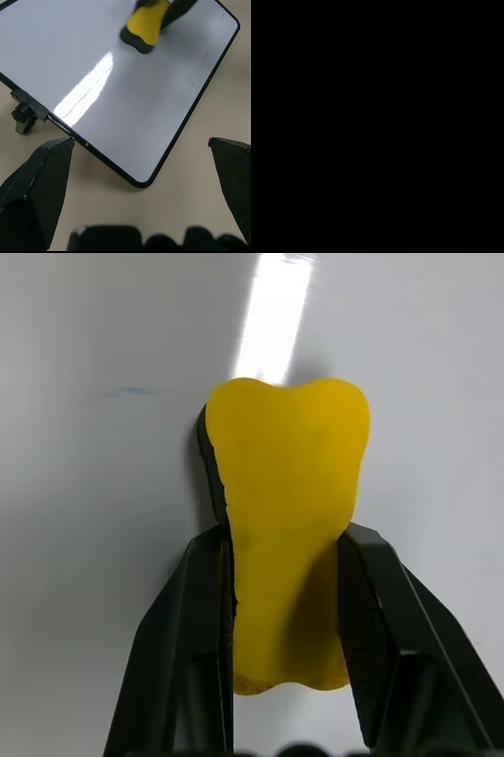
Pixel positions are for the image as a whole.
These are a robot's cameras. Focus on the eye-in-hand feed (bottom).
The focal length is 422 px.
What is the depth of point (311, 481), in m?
0.085
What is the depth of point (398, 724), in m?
0.067
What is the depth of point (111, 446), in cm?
9.8
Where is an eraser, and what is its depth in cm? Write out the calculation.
Position in the image: (285, 555)
Endpoints: (287, 387), (287, 681)
Size in the image = 681 - 387 = 294 px
Physical size ≈ 6.2 cm
Depth = focal length · physical size / size in the image = 422 · 6.2 / 294 = 8.9 cm
